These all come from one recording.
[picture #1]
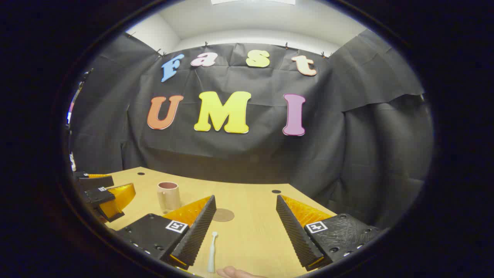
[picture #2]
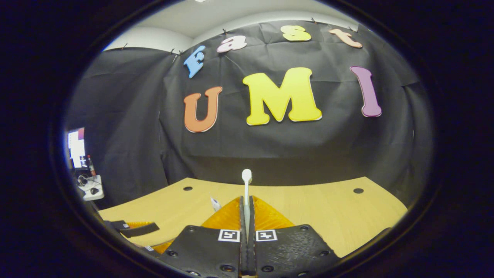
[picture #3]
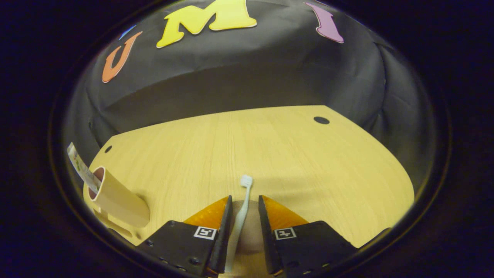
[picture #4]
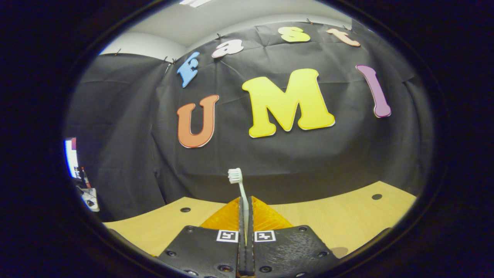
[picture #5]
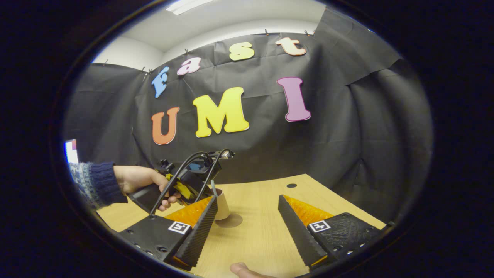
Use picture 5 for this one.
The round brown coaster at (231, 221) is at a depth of 13.3 inches.
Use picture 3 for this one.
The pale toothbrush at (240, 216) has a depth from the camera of 4.8 inches.
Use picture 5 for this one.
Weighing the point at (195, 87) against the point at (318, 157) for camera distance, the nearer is the point at (318, 157).
